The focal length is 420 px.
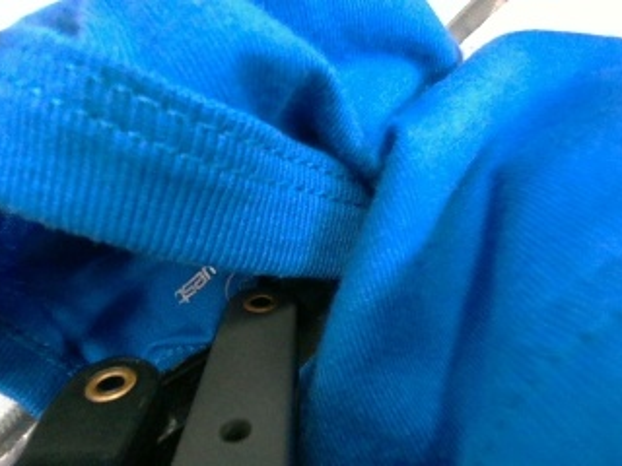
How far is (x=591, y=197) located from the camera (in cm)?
6.4

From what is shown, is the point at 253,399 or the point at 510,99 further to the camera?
the point at 510,99

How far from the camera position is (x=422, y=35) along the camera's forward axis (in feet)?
0.30

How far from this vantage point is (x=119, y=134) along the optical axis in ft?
0.20

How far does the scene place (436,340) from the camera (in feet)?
0.22

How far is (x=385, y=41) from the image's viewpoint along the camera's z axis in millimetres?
90

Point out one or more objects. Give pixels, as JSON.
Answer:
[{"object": "shirt", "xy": [510, 241]}]

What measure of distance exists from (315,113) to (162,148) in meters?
0.03

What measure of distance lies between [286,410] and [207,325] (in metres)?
0.05

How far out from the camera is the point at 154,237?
0.07 m

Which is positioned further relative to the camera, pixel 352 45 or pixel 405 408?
pixel 352 45

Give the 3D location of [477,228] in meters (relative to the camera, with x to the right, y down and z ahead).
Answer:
(0.028, -0.001, 0.069)

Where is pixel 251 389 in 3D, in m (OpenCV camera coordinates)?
(-0.008, 0.022, 0.058)

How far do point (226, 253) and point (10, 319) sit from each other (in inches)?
2.08

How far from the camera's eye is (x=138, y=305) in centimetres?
10.0

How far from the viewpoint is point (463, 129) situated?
7.5 cm

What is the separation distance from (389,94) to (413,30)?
1.5cm
